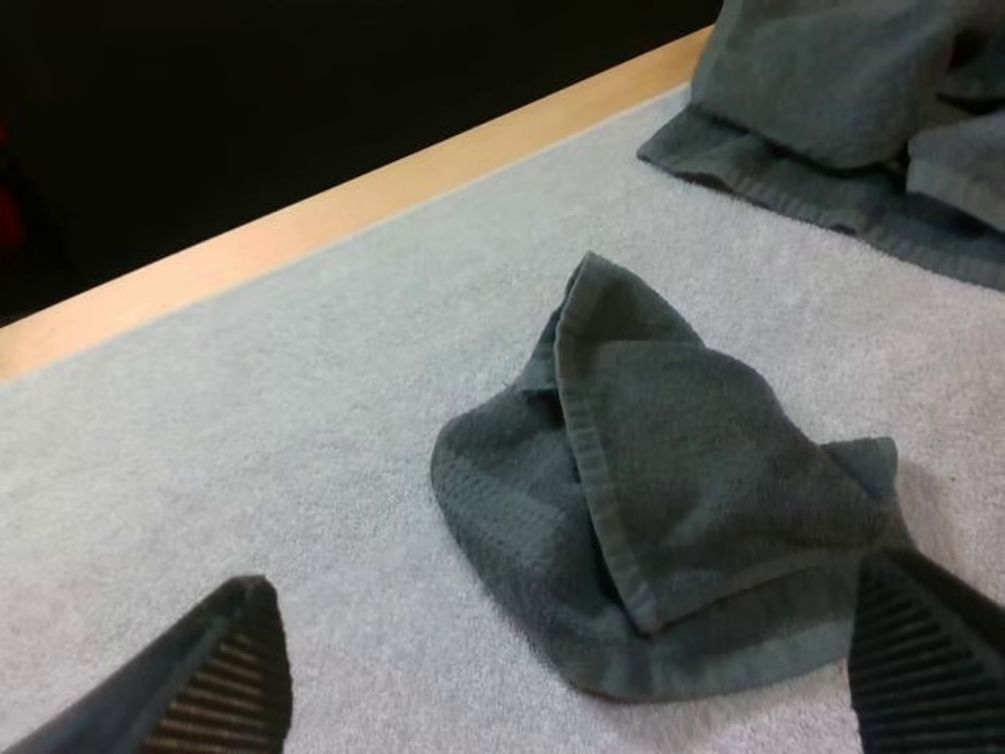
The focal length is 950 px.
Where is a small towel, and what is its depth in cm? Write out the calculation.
Location: (636, 498)
Edge pixels: (561, 670), (752, 371)
Size in pixels = √((752 − 561)² + (670 − 371)²) = 355 px
Physical size ≈ 15.4 cm
Distance from the camera = focal length × physical size ÷ size in pixels = 950 × 15.4 ÷ 355 = 41.2 cm
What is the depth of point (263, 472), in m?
0.515
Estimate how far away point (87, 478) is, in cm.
53.3
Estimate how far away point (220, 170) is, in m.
0.945
